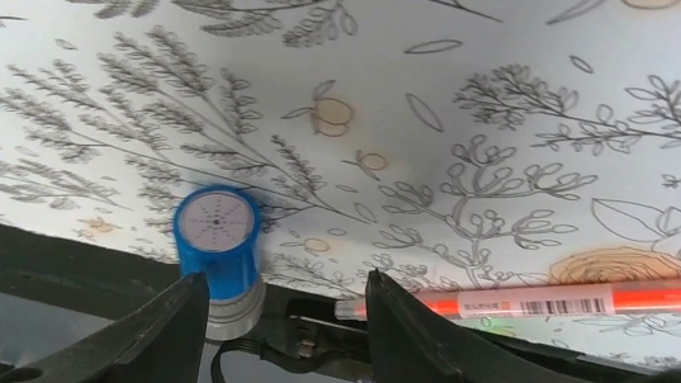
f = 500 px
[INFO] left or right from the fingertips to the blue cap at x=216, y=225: Left.
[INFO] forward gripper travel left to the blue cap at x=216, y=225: 1.5 centimetres.
